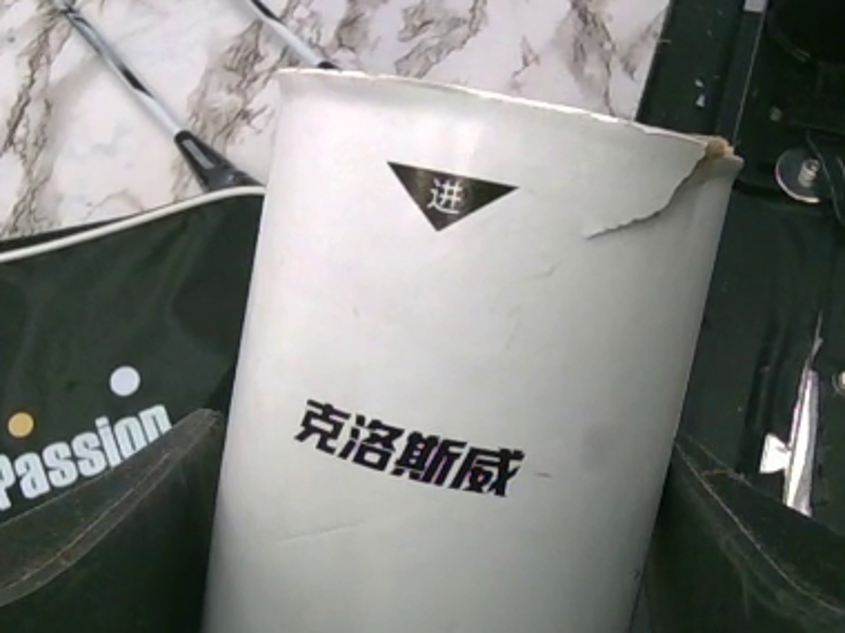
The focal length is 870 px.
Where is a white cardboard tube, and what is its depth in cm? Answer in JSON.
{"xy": [483, 265], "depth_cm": 9.3}
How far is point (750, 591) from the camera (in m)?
0.09
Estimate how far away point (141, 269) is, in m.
0.33
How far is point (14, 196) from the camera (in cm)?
42.5
